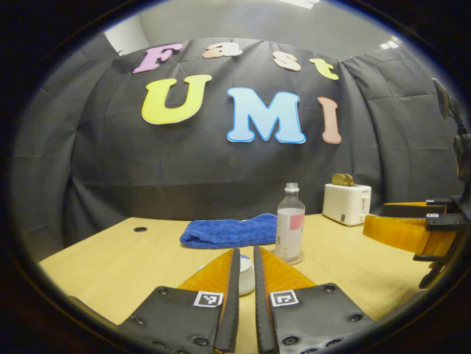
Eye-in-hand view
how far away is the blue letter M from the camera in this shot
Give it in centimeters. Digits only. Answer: 69.9
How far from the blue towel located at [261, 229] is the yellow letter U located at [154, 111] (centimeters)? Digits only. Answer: 74.7
